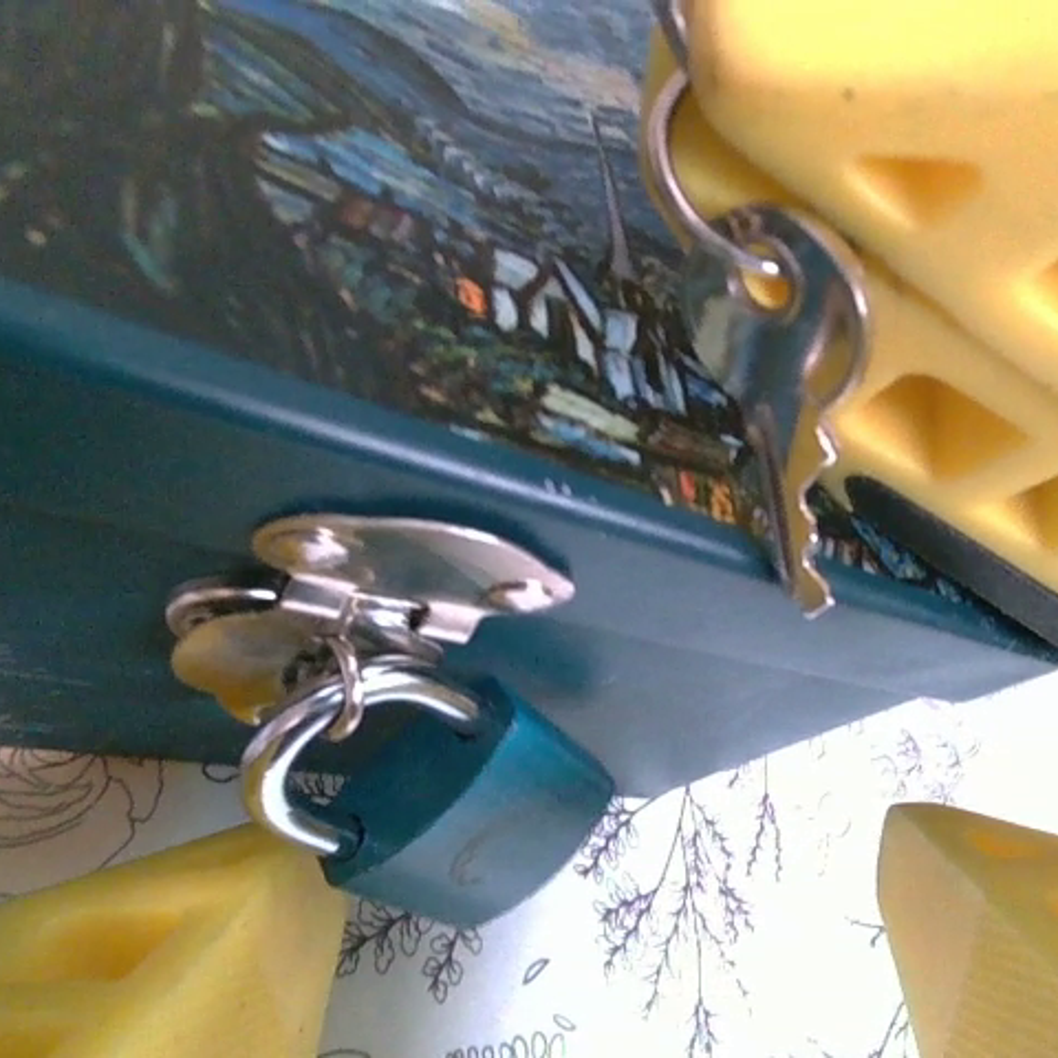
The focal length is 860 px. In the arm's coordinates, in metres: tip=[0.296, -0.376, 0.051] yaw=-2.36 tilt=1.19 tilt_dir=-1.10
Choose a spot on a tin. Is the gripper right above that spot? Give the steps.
Tin: at (148, 510)
Spot straight below the gripper: (605, 847)
Gap right in the image ≈ -0.056 m
Gap up in the image ≈ 0.003 m
Image right, in the arm's axes = (cos(yaw), sin(yaw)) = (cos(-2.36), sin(-2.36)) = (-0.710, -0.704)
Image up, in the arm's axes = (-sin(yaw), cos(yaw)) = (0.704, -0.710)
Move = gap right × image right + gap up × image up = -0.056 × (-0.710, -0.704) + 0.003 × (0.704, -0.710) = (0.042, 0.037) m
New position = tip + move = (0.296, -0.376) + (0.042, 0.037) = (0.338, -0.339) m
Distance to move = √(0.042² + 0.037²) = 0.056 m
Lined up (within 0.02 m)? 0.056 ≥ 0.02, so no
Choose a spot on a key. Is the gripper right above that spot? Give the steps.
Key: at (785, 373)
Spot straight below the gripper: (605, 847)
Gap right in the image ≈ -0.023 m, ignoring height (the point only appears right of the landing spot because of the viewpoint)
Gap up in the image ≈ 0.015 m
Image right, in the arm's axes = (cos(yaw), sin(yaw)) = (cos(-2.36), sin(-2.36)) = (-0.710, -0.704)
Image up, in the arm's axes = (-sin(yaw), cos(yaw)) = (0.704, -0.710)
Move = gap right × image right + gap up × image up = -0.023 × (-0.710, -0.704) + 0.015 × (0.704, -0.710) = (0.027, 0.006) m
New position = tip + move = (0.296, -0.376) + (0.027, 0.006) = (0.323, -0.370) m
Distance to move = √(0.027² + 0.006²) = 0.028 m
Lined up (within 0.02 m)? 0.028 ≥ 0.02, so no
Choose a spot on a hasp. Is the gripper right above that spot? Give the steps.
Hasp: at (404, 578)
Spot straight below the gripper: (605, 847)
Gap right in the image ≈ -0.040 m
Gap up in the image ≈ 0.004 m
Image right, in the arm's axes = (cos(yaw), sin(yaw)) = (cos(-2.36), sin(-2.36)) = (-0.710, -0.704)
Image up, in the arm's axes = (-sin(yaw), cos(yaw)) = (0.704, -0.710)
Move = gap right × image right + gap up × image up = -0.040 × (-0.710, -0.704) + 0.004 × (0.704, -0.710) = (0.031, 0.025) m
New position = tip + move = (0.296, -0.376) + (0.031, 0.025) = (0.327, -0.351) m
Distance to move = √(0.031² + 0.025²) = 0.040 m
Lined up (within 0.02 m)? 0.040 ≥ 0.02, so no
